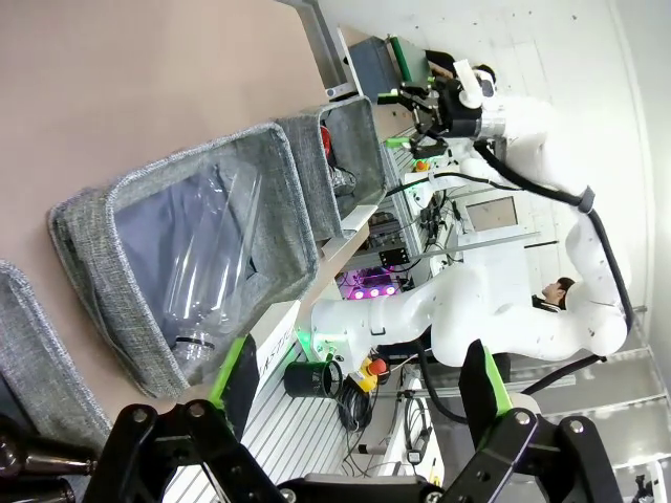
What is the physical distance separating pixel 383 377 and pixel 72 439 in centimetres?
104.8

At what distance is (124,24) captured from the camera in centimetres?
36.7

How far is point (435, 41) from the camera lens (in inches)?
112.76

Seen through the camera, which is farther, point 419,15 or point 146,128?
point 419,15

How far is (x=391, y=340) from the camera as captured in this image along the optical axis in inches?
33.04

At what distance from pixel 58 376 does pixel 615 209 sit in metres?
3.983

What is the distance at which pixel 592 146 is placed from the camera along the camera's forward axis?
2.757 metres

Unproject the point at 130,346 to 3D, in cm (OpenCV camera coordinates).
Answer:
(-18.1, 7.9, 29.7)

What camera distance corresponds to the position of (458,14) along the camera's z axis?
2.670 metres

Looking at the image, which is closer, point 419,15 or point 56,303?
point 56,303

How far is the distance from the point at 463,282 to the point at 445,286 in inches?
1.81

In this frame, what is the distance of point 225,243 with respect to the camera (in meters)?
0.494

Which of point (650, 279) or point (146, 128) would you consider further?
point (650, 279)

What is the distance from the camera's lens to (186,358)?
39.5cm

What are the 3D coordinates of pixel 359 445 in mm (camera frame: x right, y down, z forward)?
(69, 548, 1011)

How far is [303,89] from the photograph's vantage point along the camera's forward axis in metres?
0.757

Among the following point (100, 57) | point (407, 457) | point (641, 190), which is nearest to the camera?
point (100, 57)

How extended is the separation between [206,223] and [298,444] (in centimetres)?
57.9

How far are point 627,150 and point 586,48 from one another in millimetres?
982

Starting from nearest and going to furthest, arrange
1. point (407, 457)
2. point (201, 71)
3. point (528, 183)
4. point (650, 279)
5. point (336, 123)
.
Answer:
point (201, 71), point (528, 183), point (336, 123), point (407, 457), point (650, 279)

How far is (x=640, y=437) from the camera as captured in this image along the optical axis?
6.716ft

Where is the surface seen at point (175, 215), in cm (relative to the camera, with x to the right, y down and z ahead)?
(-19.0, -5.0, 42.5)

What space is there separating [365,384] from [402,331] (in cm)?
26.2
